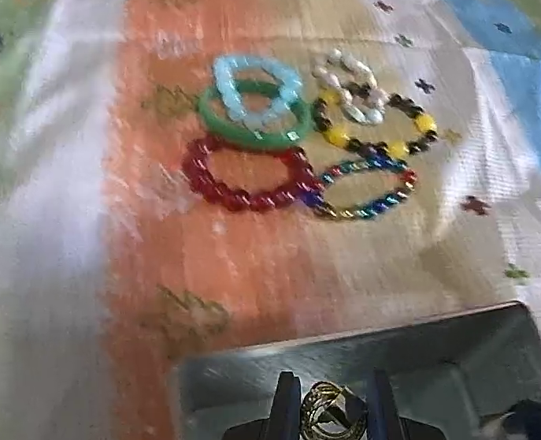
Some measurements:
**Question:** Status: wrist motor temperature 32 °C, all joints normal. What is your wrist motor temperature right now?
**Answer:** My wrist motor temperature is 32 °C.

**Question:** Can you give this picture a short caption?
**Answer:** Colourful bracelets lie on a patterned cloth beside a grey metal-looking container.

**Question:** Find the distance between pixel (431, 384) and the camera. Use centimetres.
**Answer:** Around 21.4 centimetres.

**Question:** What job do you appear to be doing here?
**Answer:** I seem to be moving pieces of jewellery between the cloth and a container, though the direction isn't clear.

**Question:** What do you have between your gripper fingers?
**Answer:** I have a gold-coloured, ring-shaped piece of jewellery with dark bands between my fingers.

